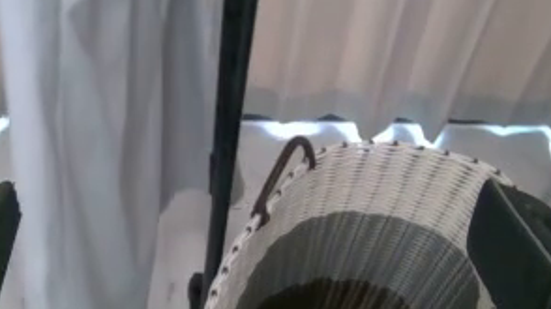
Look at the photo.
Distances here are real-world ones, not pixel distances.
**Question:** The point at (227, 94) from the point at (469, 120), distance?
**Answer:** 1.2 meters.

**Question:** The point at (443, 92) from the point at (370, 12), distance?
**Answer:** 0.3 meters.

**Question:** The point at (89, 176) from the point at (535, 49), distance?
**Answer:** 1.3 meters.

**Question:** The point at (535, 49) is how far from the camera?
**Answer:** 1.6 meters.

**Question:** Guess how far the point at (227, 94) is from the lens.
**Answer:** 0.7 meters.

